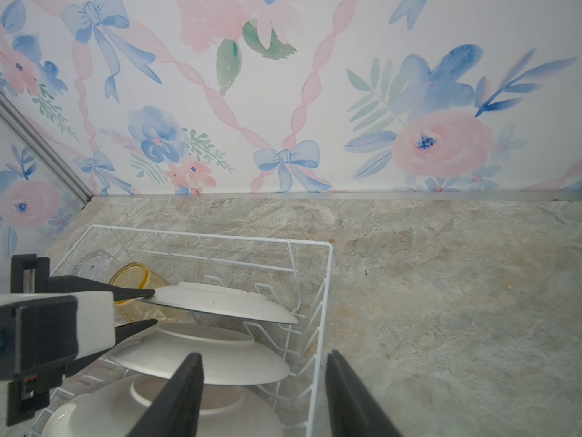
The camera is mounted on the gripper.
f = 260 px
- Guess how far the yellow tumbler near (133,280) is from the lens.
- 35.4 centimetres
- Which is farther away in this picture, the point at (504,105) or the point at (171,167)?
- the point at (171,167)
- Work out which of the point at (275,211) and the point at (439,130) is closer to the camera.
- the point at (439,130)
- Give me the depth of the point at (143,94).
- 50.0 centimetres
